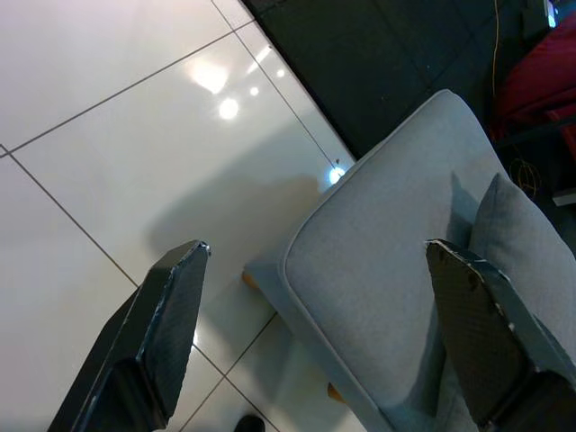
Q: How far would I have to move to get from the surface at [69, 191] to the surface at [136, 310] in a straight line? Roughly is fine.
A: 723 mm
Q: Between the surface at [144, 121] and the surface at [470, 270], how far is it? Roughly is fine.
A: 813 mm
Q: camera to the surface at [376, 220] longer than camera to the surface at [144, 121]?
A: Nope
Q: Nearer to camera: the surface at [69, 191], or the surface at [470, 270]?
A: The surface at [470, 270]
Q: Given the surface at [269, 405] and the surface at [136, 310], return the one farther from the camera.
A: The surface at [269, 405]
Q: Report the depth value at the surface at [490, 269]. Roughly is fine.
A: 84 mm
